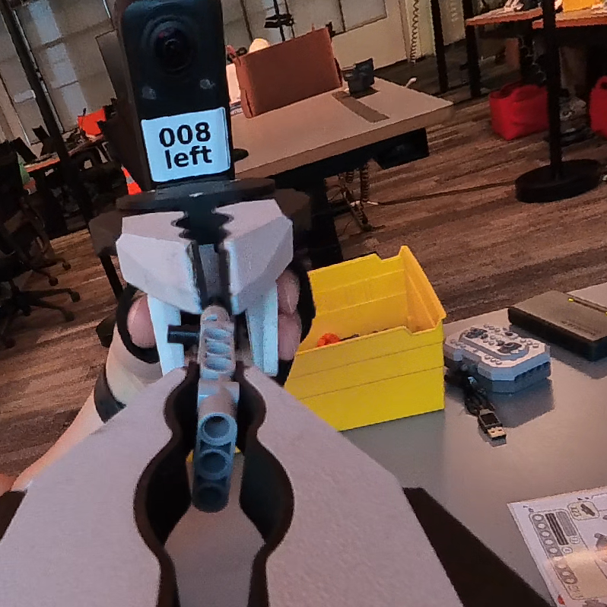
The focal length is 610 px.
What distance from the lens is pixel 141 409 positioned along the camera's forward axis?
4.37 inches

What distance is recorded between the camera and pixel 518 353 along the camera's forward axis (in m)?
0.600

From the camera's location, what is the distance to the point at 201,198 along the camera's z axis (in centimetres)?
26.9

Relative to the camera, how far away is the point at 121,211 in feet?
0.889

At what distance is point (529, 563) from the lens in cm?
41.4

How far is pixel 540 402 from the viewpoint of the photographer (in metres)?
0.582

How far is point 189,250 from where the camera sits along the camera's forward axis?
18.8 centimetres

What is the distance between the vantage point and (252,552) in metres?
0.475

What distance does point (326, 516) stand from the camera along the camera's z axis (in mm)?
87
